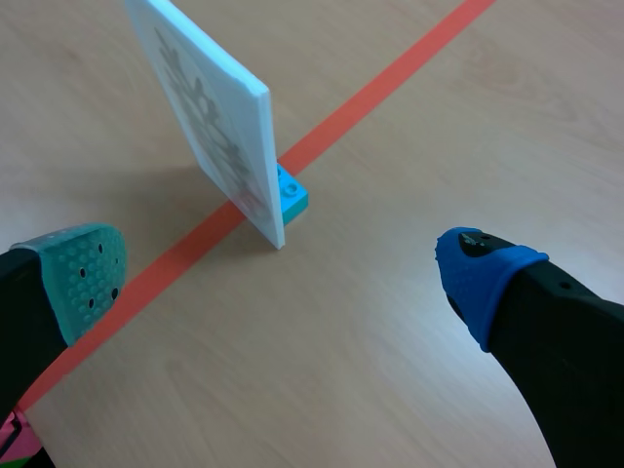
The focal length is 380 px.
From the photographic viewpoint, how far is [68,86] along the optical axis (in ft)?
1.052

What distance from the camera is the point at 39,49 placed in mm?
338

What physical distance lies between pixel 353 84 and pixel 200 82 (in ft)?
0.614

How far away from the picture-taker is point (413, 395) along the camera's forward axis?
230 millimetres

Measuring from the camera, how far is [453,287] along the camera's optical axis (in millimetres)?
105

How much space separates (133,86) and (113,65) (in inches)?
1.26

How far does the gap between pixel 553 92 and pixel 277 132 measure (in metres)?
0.228

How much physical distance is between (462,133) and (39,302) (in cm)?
29.0

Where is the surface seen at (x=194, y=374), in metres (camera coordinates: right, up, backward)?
(-0.076, -0.088, -0.234)

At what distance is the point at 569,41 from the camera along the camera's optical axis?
0.328 meters

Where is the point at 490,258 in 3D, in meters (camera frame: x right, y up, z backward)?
(0.041, -0.006, -0.090)

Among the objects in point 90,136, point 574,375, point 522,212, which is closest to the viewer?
point 574,375

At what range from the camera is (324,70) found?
0.320 m

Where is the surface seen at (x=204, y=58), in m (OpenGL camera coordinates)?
(-0.041, 0.062, -0.136)

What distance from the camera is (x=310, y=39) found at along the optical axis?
1.096 ft

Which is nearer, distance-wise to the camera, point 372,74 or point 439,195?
point 439,195

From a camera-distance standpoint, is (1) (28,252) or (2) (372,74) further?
(2) (372,74)

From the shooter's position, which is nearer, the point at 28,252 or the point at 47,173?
the point at 28,252

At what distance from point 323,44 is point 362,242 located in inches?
7.32

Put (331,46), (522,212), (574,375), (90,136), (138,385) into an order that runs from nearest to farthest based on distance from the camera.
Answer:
1. (574,375)
2. (138,385)
3. (522,212)
4. (90,136)
5. (331,46)

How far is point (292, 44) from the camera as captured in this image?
332mm

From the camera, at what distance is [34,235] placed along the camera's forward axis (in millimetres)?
269

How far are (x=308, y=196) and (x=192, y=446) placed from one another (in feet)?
0.572
